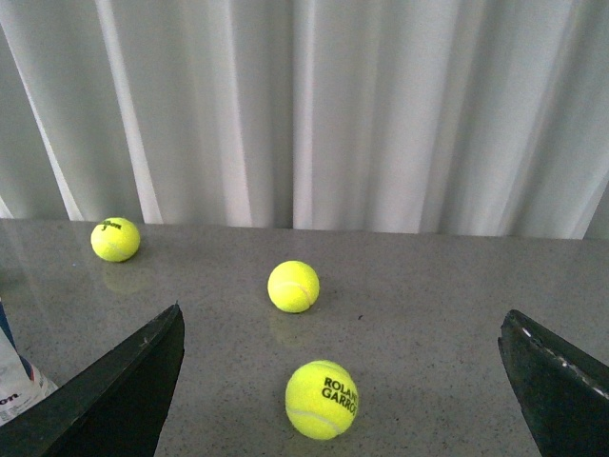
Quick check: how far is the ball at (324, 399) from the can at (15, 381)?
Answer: 0.248 meters
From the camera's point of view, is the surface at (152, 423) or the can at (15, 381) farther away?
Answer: the can at (15, 381)
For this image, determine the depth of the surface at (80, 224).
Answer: 0.706 meters
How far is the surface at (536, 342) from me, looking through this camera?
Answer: 0.084 meters
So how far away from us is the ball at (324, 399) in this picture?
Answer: 0.328 meters
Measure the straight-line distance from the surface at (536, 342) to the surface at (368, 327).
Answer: 0.411 meters
